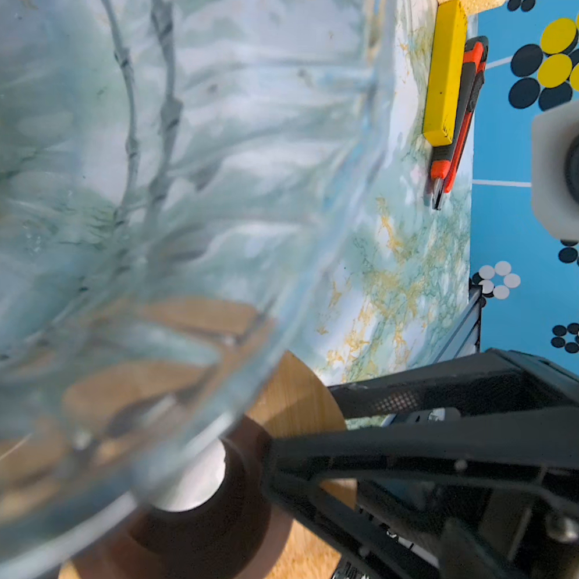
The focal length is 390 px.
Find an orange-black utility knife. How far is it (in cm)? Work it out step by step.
Pixel: (446, 155)
Opposite edges: (432, 204), (483, 36)
Size in pixels = √((483 - 432)² + (204 - 36)²) = 176 px
True size ≈ 14.8 cm
Depth = focal length × true size / size in pixels = 390 × 14.8 / 176 = 32.8 cm
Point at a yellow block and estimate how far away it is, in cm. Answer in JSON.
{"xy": [450, 39], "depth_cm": 29.2}
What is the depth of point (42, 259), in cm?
10.6
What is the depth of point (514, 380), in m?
0.122
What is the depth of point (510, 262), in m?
0.481
